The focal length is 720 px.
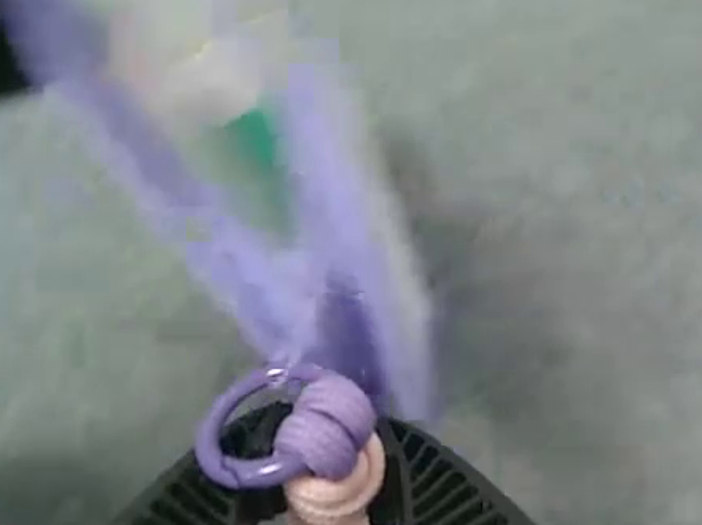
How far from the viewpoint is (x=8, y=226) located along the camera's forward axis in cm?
34.9

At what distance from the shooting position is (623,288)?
0.331 m

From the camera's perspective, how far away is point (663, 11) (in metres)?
0.423

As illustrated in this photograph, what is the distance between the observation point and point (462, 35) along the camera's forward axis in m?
0.413

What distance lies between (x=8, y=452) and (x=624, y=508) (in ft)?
0.822

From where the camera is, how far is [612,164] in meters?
0.367

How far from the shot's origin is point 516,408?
304 millimetres

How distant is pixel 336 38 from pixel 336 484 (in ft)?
1.127

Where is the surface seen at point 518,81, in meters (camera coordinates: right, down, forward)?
(0.092, -0.099, 0.395)

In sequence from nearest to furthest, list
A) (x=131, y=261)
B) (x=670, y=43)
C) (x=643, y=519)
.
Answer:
(x=643, y=519)
(x=131, y=261)
(x=670, y=43)

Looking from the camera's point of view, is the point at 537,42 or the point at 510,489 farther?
the point at 537,42

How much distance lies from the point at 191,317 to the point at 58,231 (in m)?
0.081

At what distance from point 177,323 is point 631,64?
11.12 inches

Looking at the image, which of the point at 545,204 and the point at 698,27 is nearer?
the point at 545,204

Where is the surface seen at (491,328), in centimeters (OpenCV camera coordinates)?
(6.4, 3.0, 32.2)

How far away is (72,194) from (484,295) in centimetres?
20.5

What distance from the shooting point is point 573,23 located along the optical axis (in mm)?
418

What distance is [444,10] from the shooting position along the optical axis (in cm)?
42.3

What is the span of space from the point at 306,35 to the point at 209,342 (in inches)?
7.56

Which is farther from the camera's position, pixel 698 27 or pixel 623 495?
pixel 698 27

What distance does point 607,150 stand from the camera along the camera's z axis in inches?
14.63

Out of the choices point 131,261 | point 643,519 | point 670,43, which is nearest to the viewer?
point 643,519

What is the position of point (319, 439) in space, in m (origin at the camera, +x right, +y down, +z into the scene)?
(-0.005, 0.026, 0.105)
